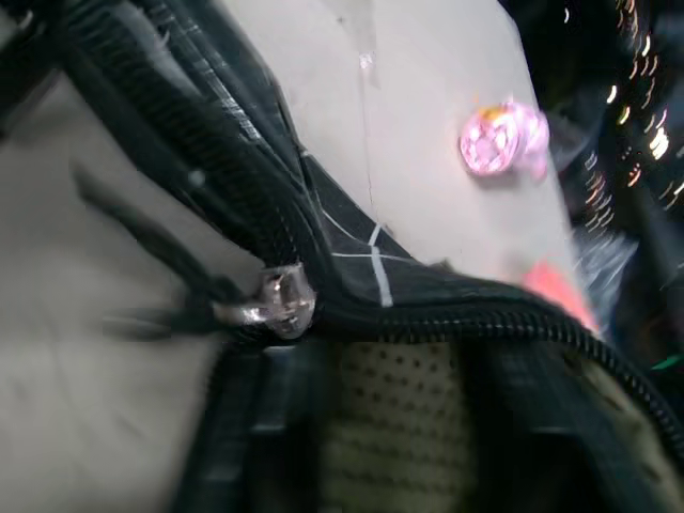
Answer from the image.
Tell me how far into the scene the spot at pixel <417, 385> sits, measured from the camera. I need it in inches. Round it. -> 3 inches.
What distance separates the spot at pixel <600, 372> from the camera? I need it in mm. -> 68 millimetres.
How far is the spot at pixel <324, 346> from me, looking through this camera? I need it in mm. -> 66 millimetres.
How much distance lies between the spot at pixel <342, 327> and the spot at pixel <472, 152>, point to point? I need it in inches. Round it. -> 12 inches.
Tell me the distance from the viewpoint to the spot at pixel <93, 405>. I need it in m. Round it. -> 0.12 metres.
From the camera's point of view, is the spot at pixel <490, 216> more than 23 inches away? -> No.
